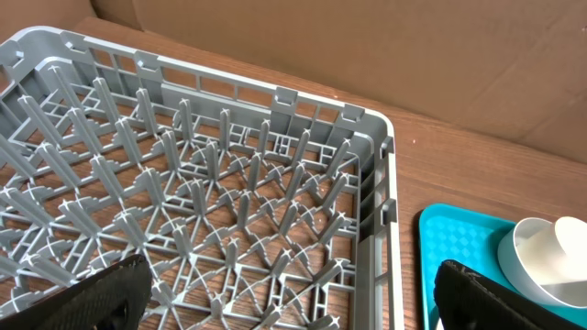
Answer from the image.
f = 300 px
Q: How far must the jaws travel forward to reach the level of the cup? I need it in millimeters.
A: It's 214 mm.
Q: do i go right to grab the cup? (yes/no)
A: Yes
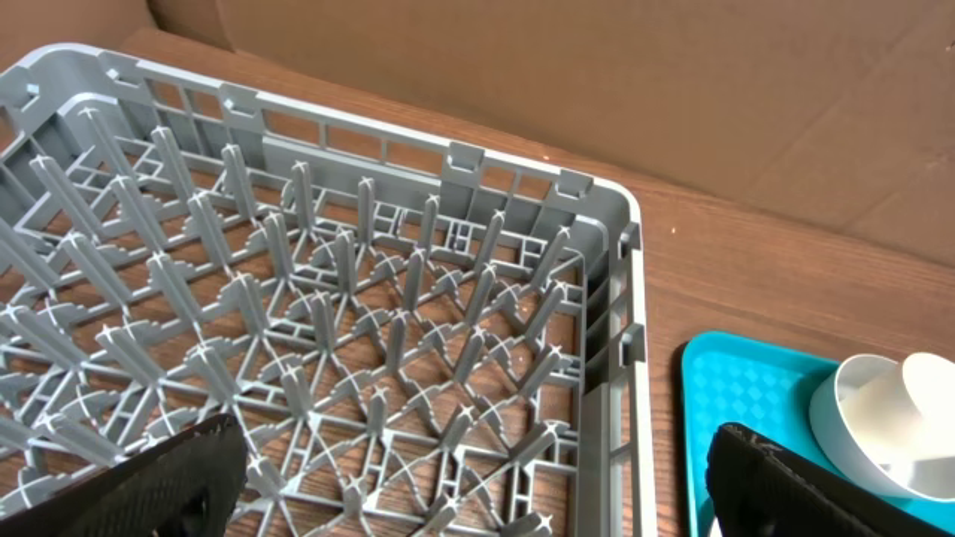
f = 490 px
Q: How far must the jaws travel forward to reach the level of the cup at x=897, y=410? I need it in millimeters.
A: It's 215 mm.
Q: do i go right to grab the cup at x=897, y=410? (yes/no)
A: Yes
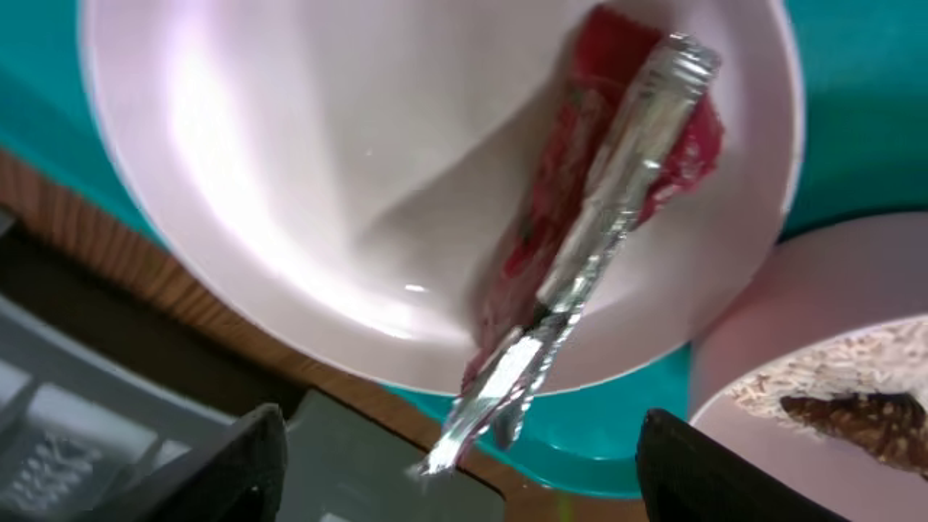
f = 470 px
Q: How far must the jaws travel forward to reach the level of the white plate at x=324, y=128? I need it in millimeters.
A: It's 76 mm.
Q: do i go right to grab the white plate at x=324, y=128? (yes/no)
A: No
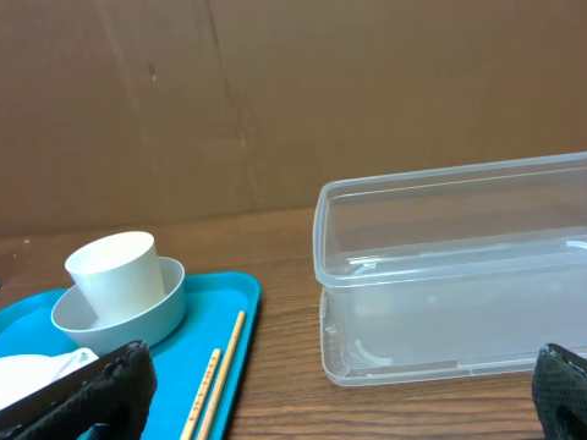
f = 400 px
Q: How far must the jaws travel forward to reach the level of the cup at x=113, y=268? I need it in millimeters.
A: It's 217 mm.
Q: do i go right to grab the wooden chopstick at x=240, y=318? (yes/no)
A: No
